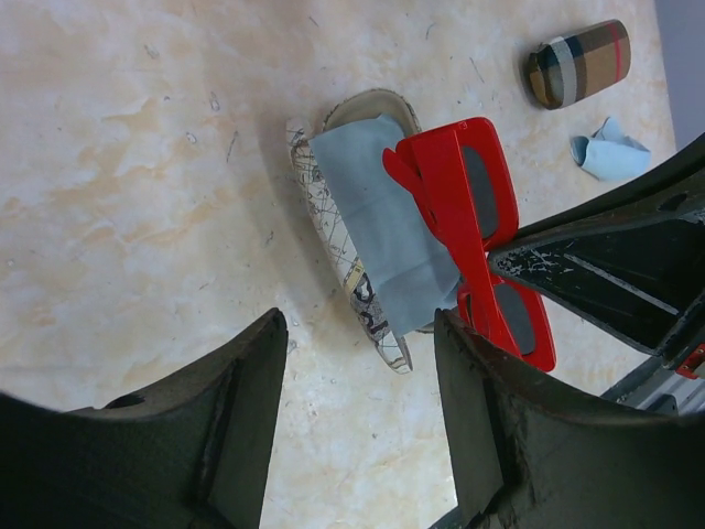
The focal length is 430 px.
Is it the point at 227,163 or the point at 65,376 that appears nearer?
the point at 65,376

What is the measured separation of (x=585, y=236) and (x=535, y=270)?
0.027 metres

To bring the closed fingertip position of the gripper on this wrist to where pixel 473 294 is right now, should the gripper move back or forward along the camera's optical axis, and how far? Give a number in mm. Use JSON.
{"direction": "forward", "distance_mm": 53}

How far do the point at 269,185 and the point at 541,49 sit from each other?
0.279 metres

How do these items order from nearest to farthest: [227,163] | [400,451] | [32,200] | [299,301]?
[32,200] < [227,163] < [299,301] < [400,451]

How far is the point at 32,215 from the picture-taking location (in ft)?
0.631

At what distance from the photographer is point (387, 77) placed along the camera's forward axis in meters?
0.306

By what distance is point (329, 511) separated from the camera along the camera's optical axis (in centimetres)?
26.8

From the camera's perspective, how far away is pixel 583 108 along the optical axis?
44.5 cm

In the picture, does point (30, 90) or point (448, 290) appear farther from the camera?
point (448, 290)

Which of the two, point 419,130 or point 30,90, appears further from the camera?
point 419,130

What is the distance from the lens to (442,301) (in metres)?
0.267

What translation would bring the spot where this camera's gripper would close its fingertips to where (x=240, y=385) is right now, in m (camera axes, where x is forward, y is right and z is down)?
(-0.056, -0.026, 0.007)

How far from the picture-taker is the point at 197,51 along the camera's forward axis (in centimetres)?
23.4

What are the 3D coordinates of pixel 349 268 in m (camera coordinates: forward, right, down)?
(0.224, -0.004, 0.002)

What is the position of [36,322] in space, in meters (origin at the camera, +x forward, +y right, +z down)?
(0.192, -0.145, 0.026)

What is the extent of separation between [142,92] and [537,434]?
237 millimetres

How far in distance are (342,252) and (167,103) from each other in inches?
4.79

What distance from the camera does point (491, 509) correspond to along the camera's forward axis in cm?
8.4

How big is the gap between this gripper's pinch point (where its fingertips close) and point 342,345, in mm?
133

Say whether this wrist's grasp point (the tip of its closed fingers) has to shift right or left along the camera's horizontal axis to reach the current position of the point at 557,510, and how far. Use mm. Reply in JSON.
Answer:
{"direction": "right", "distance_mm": 28}

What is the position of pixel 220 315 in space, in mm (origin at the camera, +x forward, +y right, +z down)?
(237, -76, 28)

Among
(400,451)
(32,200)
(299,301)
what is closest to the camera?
(32,200)

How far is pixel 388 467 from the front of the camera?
29.4cm

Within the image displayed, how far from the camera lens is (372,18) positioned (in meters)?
0.301

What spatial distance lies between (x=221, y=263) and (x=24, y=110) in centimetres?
11.2

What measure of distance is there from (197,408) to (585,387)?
0.450 m
